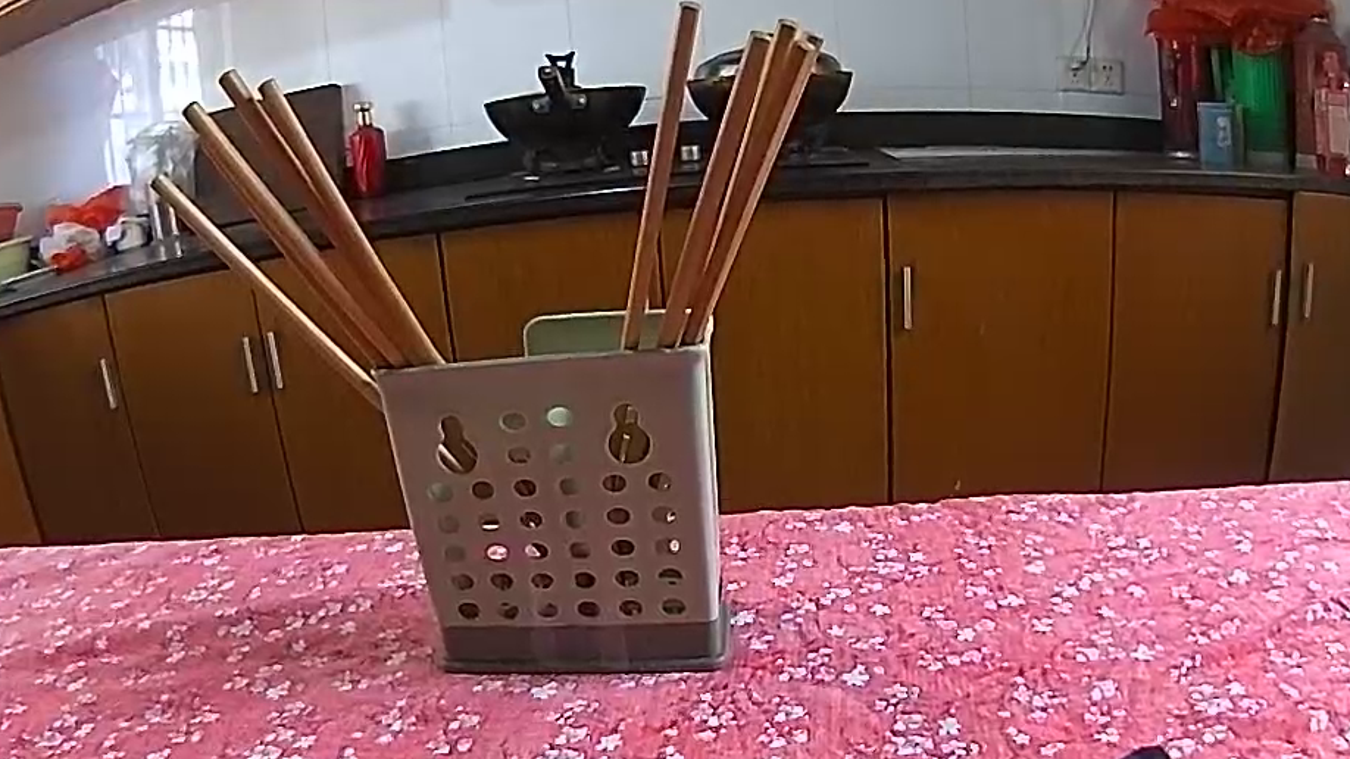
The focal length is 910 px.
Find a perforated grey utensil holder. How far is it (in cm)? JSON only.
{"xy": [555, 472], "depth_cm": 35.6}
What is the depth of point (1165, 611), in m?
0.405
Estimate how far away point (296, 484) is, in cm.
165.0
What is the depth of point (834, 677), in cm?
37.9
